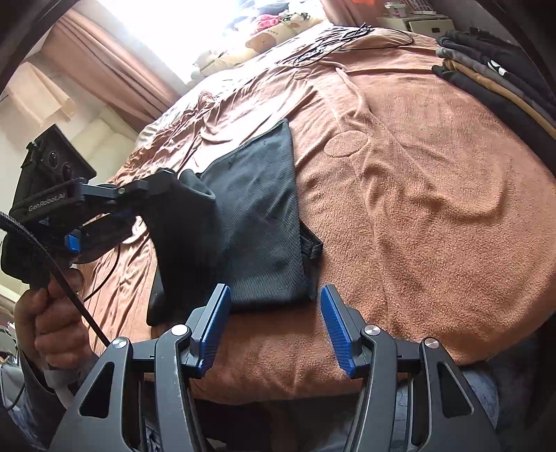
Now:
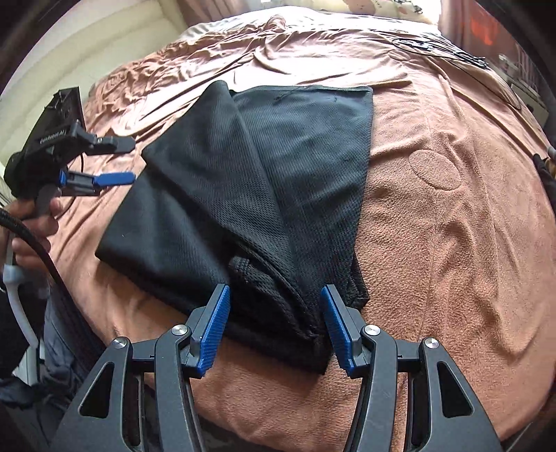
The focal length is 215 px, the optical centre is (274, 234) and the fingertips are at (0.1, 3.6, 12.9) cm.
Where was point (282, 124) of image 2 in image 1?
[238, 179]
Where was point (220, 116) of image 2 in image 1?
[196, 193]
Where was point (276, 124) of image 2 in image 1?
[235, 181]
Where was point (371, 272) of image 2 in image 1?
[322, 230]
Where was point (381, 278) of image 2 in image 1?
[329, 230]
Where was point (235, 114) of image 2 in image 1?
[205, 189]
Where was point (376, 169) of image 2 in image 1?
[303, 171]
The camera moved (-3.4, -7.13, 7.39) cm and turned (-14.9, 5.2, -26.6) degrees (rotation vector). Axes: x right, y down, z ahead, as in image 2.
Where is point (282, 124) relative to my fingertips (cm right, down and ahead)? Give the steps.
In image 1: (238, 179)
Lens distortion: too large to triangulate
Depth ≈ 24.3 cm
Right of the camera ≈ 1.0 cm
Down from the camera ≈ -13.7 cm
Offset = (right, down, depth) - fingertips = (1.0, -13.7, 24.3) - (0.1, 3.6, 12.9) = (0.9, -17.3, 11.4) cm
Would the fingertips close on that exact spot? no
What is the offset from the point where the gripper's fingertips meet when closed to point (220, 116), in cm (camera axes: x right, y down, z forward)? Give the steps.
In image 1: (196, 193)
Lens distortion: too large to triangulate
Depth ≈ 23.3 cm
Right of the camera ≈ -6.8 cm
Down from the camera ≈ -14.7 cm
Offset = (right, down, depth) - fingertips = (-6.8, -14.7, 23.3) - (0.1, 3.6, 12.9) = (-6.9, -18.3, 10.4) cm
Would the fingertips close on that exact spot? no
